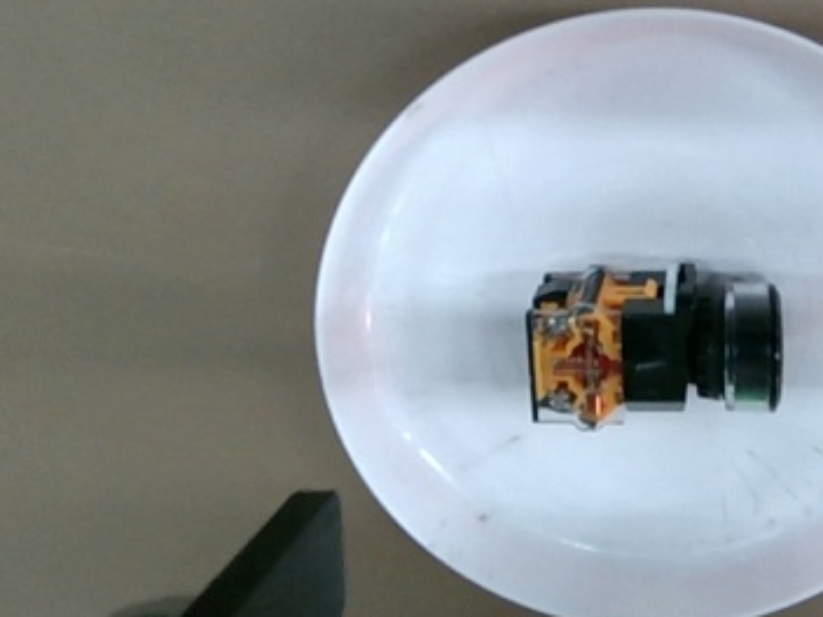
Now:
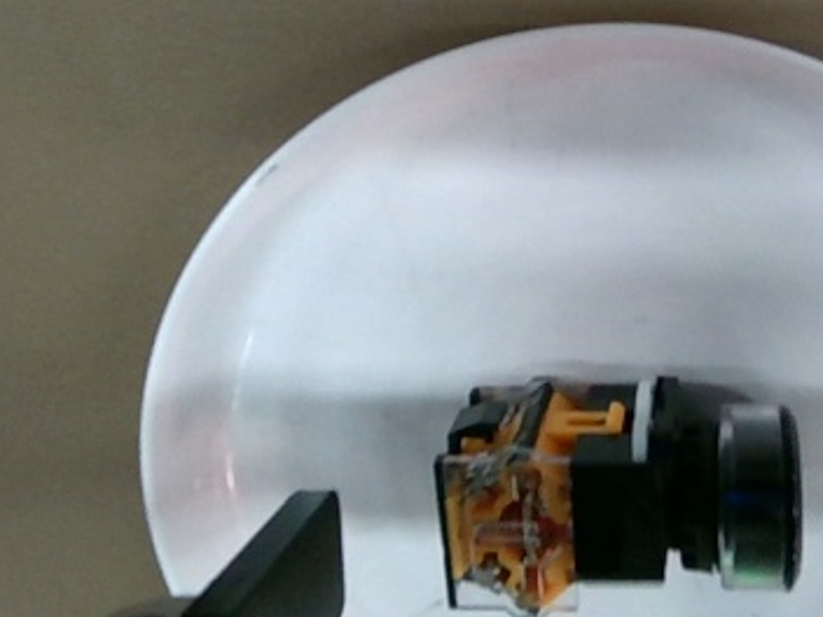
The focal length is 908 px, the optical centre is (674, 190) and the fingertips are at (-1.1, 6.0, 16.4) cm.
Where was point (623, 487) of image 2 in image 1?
[657, 333]
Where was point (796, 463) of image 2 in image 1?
[779, 322]
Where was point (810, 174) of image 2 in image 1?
[793, 118]
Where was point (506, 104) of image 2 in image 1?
[575, 64]
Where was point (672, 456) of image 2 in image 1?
[691, 315]
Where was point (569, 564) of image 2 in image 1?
[618, 389]
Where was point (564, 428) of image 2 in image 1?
[614, 296]
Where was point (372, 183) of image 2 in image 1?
[479, 122]
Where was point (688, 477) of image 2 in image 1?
[703, 330]
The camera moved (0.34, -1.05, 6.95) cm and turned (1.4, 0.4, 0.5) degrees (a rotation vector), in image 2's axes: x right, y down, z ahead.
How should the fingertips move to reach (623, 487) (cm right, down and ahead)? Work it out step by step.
Match in image 1: (657, 333)
Lens distortion: small
Corrected for the turn = (657, 333) rotated by (-1.4, -0.4, -0.5) degrees = (652, 356)
Parallax in y = 356 - 487 = -131 px
Pixels from centre = 356 - 190 = 166 px
Depth = (focal length · move down - pixels from centre · move ahead) / parallax = (908 · (-1.05) - 166 · 6.95) / (-131) = (-953.4 - 1153.7) / (-131) = -2107.1 / (-131) = 16.1 cm
Right of the camera = (x - centre x) · depth / focal length = (623 - 674) · 16.1 / 908 = -0.9 cm
Down from the camera = (y - centre y) · depth / focal length = (487 - 190) · 16.1 / 908 = 5.3 cm
From the fingertips = (right, down, depth) - fingertips = (-0.9, 5.3, 16.1) - (-1.1, 6.0, 16.4) = (0.2, -0.7, -0.3) cm
If I closed now, would that point be between the fingertips? yes
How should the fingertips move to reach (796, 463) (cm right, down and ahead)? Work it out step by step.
Match in image 1: (779, 322)
Lens distortion: small
Corrected for the turn = (779, 322) rotated by (-1.4, -0.4, -0.5) degrees = (774, 344)
Parallax in y = 344 - 463 = -119 px
Pixels from centre = 344 - 190 = 154 px
Depth = (focal length · move down - pixels from centre · move ahead) / parallax = (908 · (-1.05) - 154 · 6.95) / (-119) = (-953.4 - 1070.3) / (-119) = -2023.7 / (-119) = 17.0 cm
Right of the camera = (x - centre x) · depth / focal length = (796 - 674) · 17.0 / 908 = 2.3 cm
Down from the camera = (y - centre y) · depth / focal length = (463 - 190) · 17.0 / 908 = 5.1 cm
From the fingertips = (right, down, depth) - fingertips = (2.3, 5.1, 17.0) - (-1.1, 6.0, 16.4) = (3.4, -0.9, 0.6) cm
If I closed now, would that point be between the fingertips? maybe
